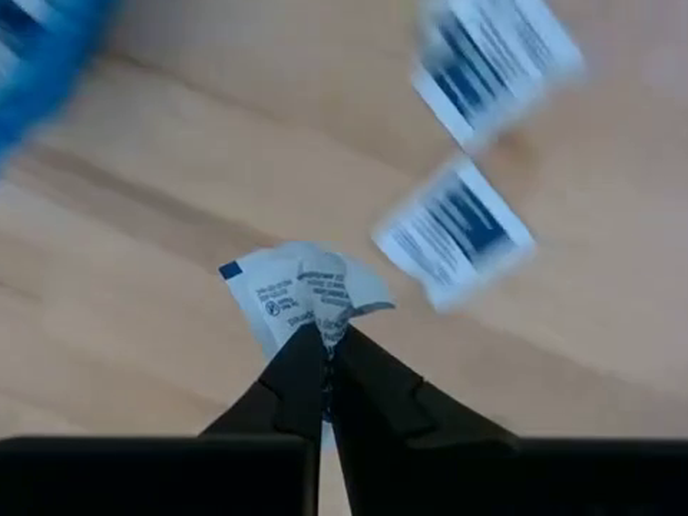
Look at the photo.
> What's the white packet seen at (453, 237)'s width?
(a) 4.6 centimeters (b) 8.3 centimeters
a
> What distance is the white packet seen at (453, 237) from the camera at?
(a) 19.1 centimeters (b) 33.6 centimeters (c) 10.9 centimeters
a
